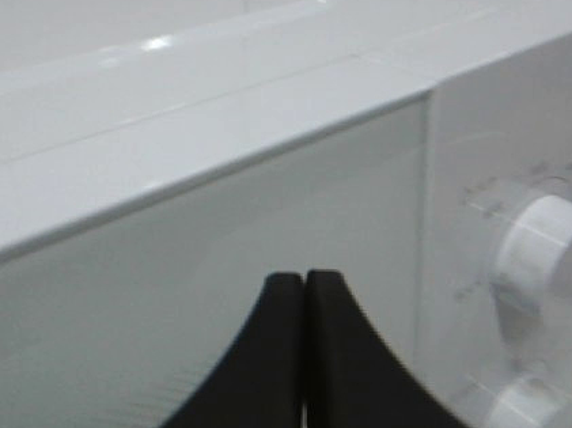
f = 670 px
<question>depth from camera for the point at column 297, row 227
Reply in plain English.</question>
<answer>Close to 16.2 cm.</answer>
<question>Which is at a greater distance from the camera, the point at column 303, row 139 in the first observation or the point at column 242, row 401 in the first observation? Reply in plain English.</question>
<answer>The point at column 303, row 139 in the first observation is further away.</answer>
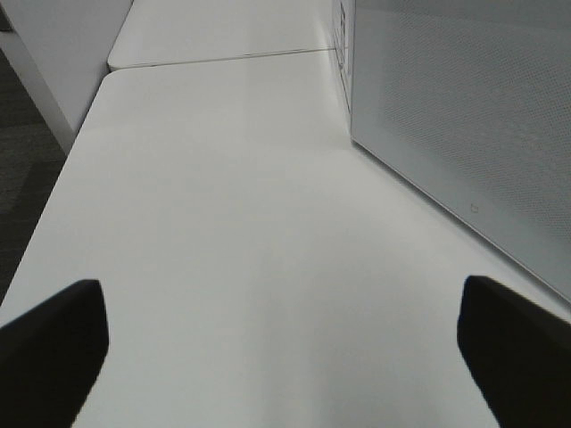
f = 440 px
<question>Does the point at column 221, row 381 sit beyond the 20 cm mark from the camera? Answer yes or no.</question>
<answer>yes</answer>
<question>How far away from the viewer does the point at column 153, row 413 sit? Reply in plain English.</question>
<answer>The point at column 153, row 413 sits about 34.3 cm away.</answer>
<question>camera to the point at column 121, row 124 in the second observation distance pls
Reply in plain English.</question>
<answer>60.7 cm or so.</answer>
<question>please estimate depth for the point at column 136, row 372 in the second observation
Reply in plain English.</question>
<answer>That's 36.7 cm.</answer>
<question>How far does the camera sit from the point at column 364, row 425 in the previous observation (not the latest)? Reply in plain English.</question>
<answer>That's 7.4 cm.</answer>
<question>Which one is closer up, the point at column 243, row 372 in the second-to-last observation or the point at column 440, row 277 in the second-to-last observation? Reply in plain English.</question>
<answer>The nearer one is the point at column 243, row 372 in the second-to-last observation.</answer>
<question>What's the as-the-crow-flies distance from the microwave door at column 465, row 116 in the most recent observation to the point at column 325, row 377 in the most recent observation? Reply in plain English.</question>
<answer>Somewhere around 24.1 cm.</answer>
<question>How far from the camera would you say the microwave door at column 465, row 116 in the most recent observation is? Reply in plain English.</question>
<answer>Approximately 36.7 cm.</answer>
